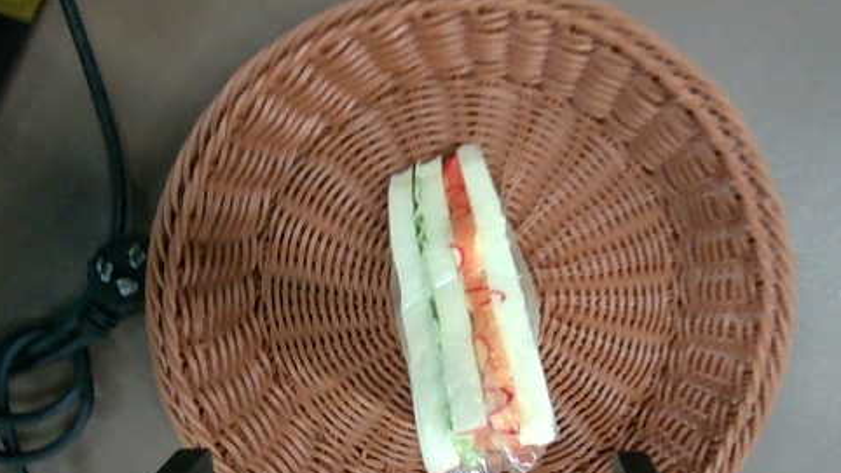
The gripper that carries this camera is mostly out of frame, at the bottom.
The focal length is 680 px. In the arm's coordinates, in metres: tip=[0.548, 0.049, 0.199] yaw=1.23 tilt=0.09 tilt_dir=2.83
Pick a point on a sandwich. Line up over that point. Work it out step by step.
Sandwich: at (468, 316)
Going straight down, the gripper lands at: (435, 364)
Error right in the image ≈ 0.013 m
Error up in the image ≈ 0.015 m
Image right, in the arm's axes = (cos(yaw), sin(yaw)) = (cos(1.23), sin(1.23)) = (0.334, 0.942)
Image up, in the arm's axes = (-sin(yaw), cos(yaw)) = (-0.942, 0.334)
Move = error right · image right + error up · image up = 0.013 · (0.334, 0.942) + 0.015 · (-0.942, 0.334) = (-0.010, 0.017) m
Goal = tip + move = (0.548, 0.049) + (-0.010, 0.017) = (0.538, 0.066) m
Distance to move = √((-0.010)² + 0.017²) = 0.01972 m
Lined up already (within 0.02 m)? 0.01972 < 0.02, so yes
